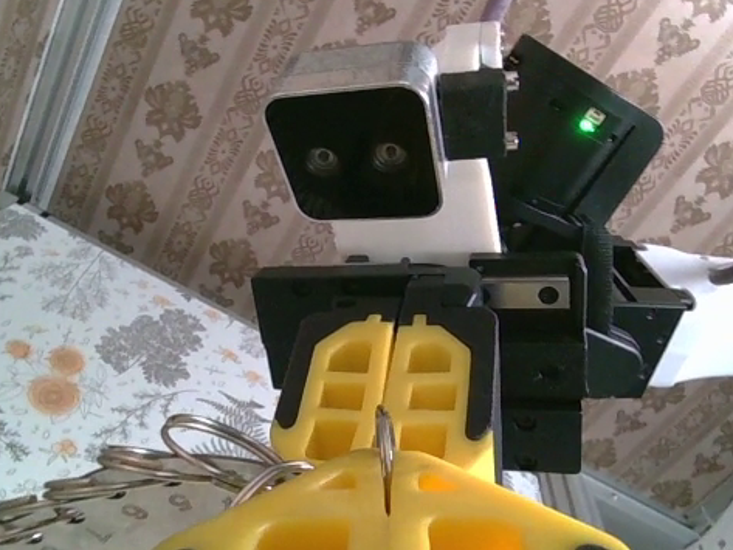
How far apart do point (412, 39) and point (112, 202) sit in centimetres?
40.9

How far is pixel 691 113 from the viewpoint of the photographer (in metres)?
0.634

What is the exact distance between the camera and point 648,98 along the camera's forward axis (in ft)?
2.070

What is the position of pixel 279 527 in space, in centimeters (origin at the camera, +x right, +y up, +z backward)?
(-1.0, -3.0, -7.2)

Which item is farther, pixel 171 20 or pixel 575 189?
pixel 171 20

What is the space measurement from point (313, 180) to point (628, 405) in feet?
2.524

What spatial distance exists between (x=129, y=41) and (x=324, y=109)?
601 mm

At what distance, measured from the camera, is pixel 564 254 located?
180mm

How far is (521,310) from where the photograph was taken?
181mm

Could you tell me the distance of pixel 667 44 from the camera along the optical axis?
0.605 meters

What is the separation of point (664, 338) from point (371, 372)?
187mm

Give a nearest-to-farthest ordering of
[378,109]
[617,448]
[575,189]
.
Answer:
[378,109], [575,189], [617,448]

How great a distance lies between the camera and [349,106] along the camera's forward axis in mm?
144

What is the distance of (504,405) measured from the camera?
0.609 ft

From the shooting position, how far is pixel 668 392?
31.34 inches

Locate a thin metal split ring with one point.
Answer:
(383, 437)

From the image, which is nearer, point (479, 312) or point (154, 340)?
point (479, 312)

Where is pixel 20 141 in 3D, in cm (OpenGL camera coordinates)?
(-39.1, 15.1, -68.0)
